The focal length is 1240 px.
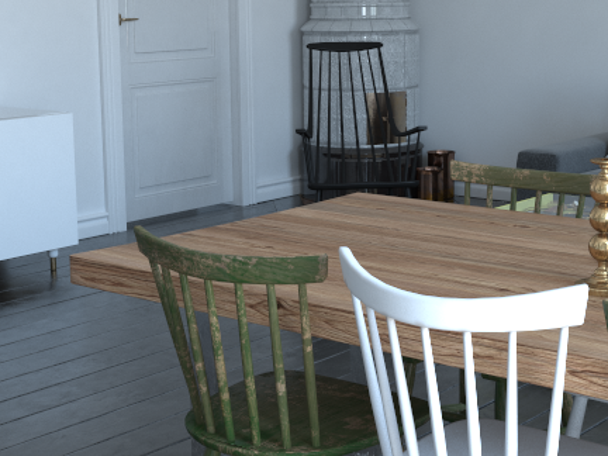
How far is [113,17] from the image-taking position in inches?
254

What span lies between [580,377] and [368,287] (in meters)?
0.35

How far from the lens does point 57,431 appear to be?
12.0 ft

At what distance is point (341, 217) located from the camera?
10.1 ft

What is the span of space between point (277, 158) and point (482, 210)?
15.0ft

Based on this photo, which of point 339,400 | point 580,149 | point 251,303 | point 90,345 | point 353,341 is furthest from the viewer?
point 580,149

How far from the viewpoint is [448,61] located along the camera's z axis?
24.8 feet

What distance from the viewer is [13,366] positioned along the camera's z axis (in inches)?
169

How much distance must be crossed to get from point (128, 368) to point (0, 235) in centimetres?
143

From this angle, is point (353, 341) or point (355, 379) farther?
point (355, 379)

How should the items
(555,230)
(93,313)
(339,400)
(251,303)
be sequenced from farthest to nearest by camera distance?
(93,313)
(555,230)
(339,400)
(251,303)

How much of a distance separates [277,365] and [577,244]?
0.84 metres

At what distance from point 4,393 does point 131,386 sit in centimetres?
41

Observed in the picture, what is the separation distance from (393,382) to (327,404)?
157cm

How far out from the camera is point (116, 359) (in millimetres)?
4352

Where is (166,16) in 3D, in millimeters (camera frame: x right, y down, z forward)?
(-761, -1175, 6838)

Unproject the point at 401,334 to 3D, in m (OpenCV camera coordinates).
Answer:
(0.17, 0.18, 2.10)

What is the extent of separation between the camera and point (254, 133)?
7378 mm

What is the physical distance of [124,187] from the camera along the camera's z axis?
6.64 m

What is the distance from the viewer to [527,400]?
153 inches

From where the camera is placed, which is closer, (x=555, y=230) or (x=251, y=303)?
(x=251, y=303)

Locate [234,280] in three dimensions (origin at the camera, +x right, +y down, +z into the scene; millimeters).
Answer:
(-123, 92, 2181)

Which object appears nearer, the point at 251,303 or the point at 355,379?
the point at 251,303
